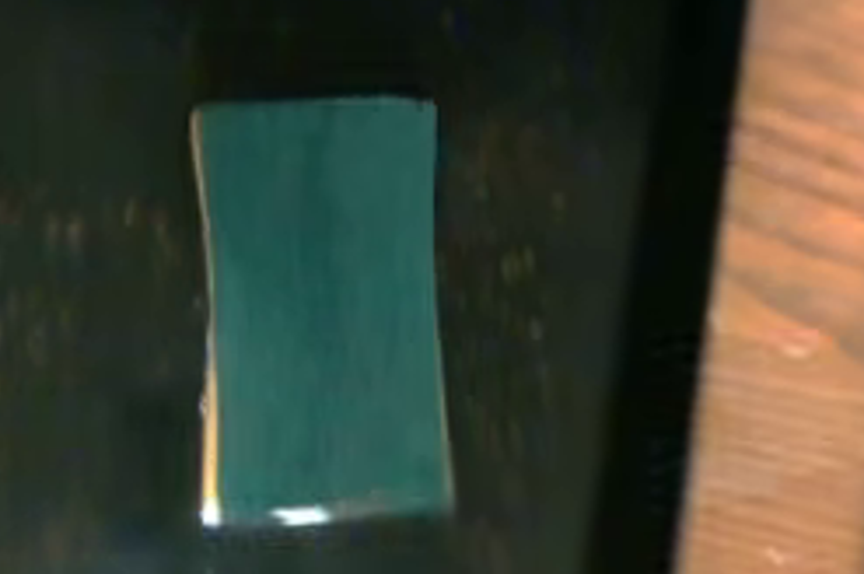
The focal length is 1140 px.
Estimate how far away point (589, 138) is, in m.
0.292
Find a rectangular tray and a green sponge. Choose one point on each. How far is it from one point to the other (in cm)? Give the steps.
Rectangular tray: at (638, 1), depth ≈ 29.9 cm
Green sponge: at (323, 306), depth ≈ 24.4 cm
Difference in the image plane ≈ 10.7 cm
Depth difference = 29.9 − 24.4 = 5.5 cm
Straight-line distance = √(difference in the image plane² + depth difference²) = √(10.7² + 5.5²) = 12.0 cm
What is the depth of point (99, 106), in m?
0.275
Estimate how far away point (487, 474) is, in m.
0.277
